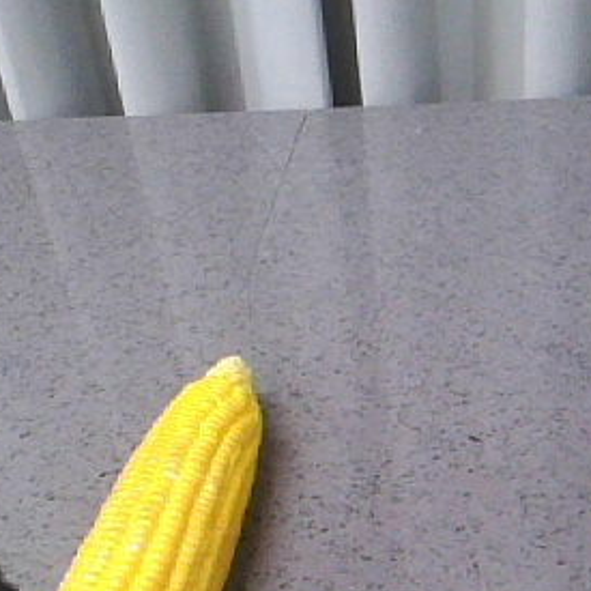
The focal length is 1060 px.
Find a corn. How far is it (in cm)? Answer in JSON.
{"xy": [155, 555], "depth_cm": 33.6}
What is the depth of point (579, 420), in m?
0.445
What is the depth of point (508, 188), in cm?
62.6
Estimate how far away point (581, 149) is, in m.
0.660
